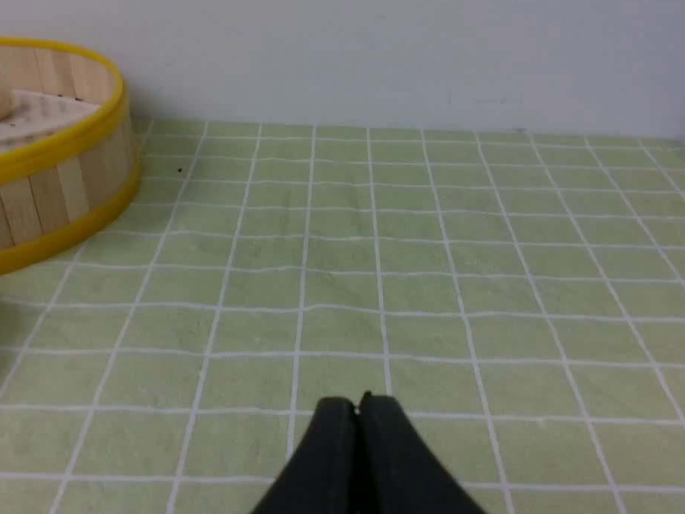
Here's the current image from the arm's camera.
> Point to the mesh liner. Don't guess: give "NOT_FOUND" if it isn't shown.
NOT_FOUND
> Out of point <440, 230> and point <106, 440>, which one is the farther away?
point <440, 230>
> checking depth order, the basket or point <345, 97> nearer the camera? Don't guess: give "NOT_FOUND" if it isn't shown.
the basket
